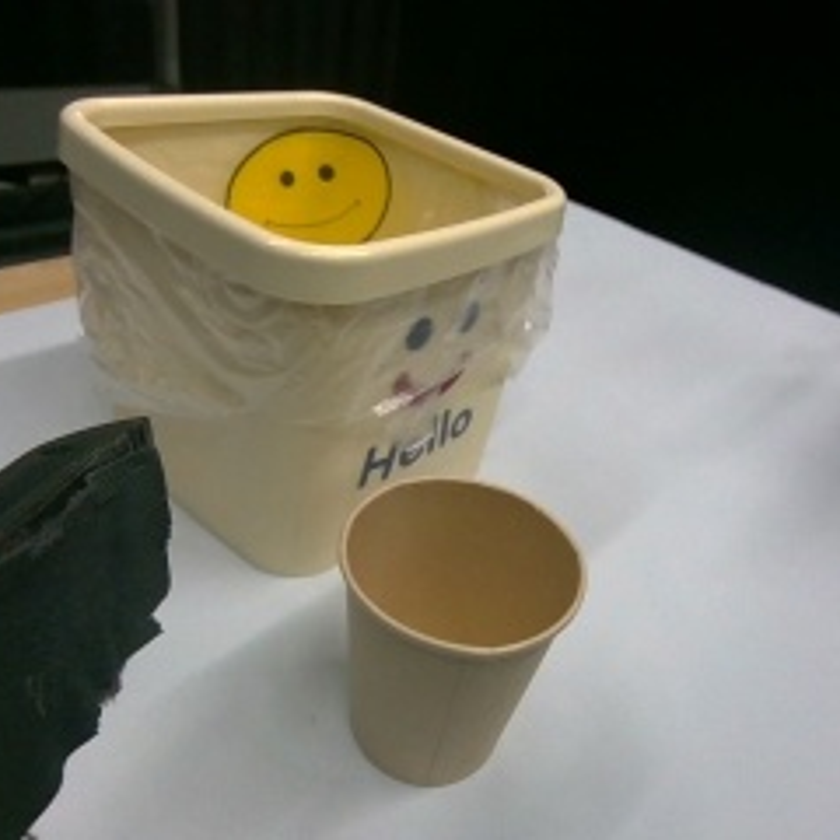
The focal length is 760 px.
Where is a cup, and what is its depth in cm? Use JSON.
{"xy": [463, 565], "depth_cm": 27.3}
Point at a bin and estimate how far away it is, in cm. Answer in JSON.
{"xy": [236, 187], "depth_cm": 36.4}
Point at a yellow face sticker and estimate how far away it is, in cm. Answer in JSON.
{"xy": [309, 183], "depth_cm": 38.9}
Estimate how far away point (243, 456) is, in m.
0.289
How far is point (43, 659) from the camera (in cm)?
6.4
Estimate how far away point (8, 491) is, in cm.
6.9
